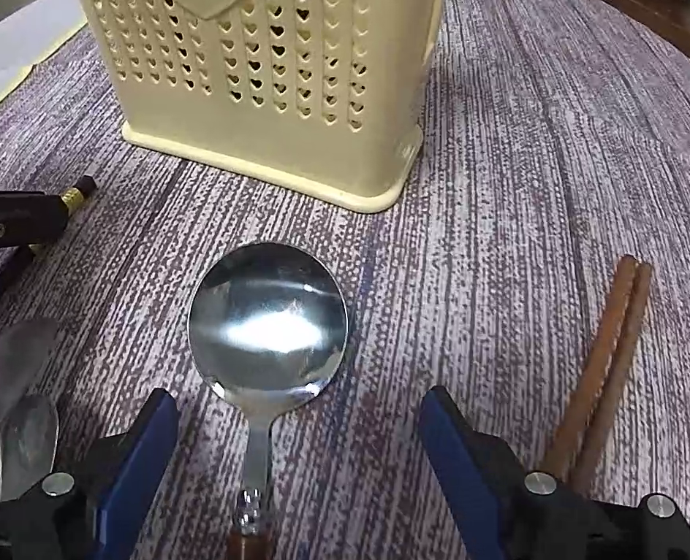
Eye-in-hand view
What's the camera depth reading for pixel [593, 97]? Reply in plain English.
The depth is 23 cm.

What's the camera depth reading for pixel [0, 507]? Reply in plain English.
The depth is 6 cm.

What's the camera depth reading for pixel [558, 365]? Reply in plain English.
The depth is 14 cm.

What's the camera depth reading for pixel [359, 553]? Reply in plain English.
The depth is 10 cm.

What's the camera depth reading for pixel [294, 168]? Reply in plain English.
The depth is 17 cm.

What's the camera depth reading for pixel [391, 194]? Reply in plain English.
The depth is 17 cm.

